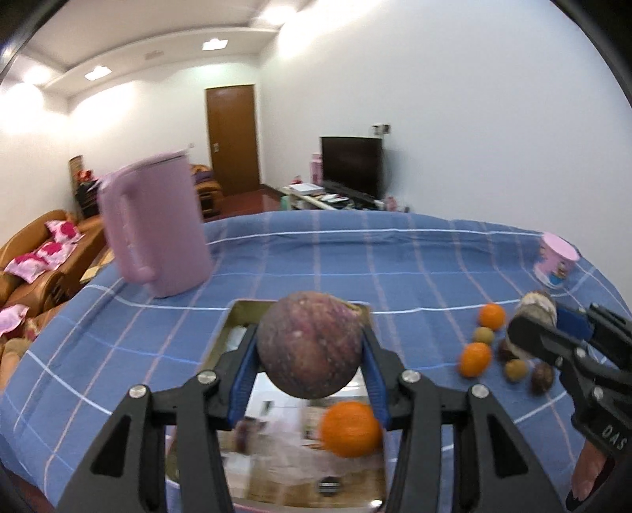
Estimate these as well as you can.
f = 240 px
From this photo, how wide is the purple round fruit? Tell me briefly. Roughly 4.4 cm.
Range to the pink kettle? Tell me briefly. 26.6 cm.
